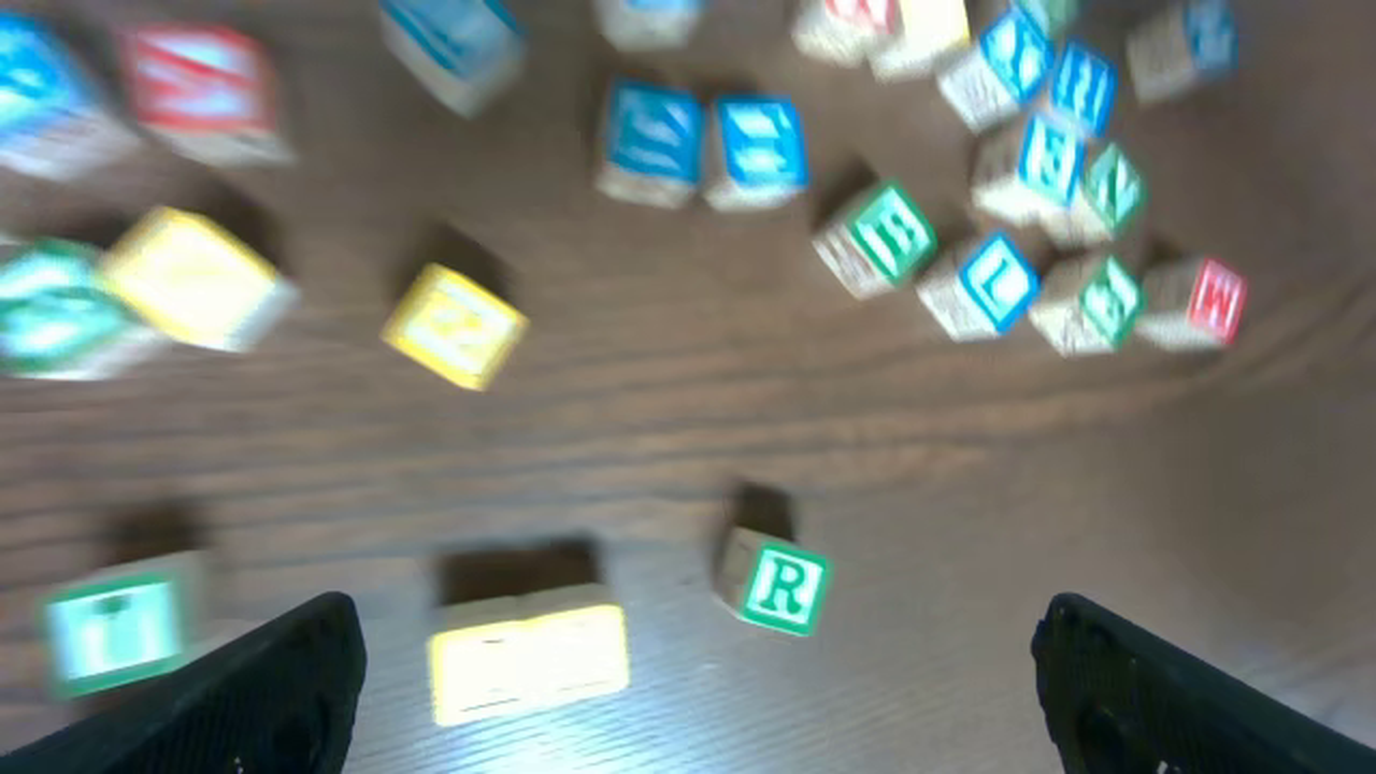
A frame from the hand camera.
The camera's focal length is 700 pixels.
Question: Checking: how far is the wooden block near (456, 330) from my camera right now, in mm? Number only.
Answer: 226

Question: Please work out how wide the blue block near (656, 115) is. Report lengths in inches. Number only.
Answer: 1.3

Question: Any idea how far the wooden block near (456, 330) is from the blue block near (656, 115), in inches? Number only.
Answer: 4.0

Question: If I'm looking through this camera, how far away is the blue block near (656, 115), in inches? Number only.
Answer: 9.7

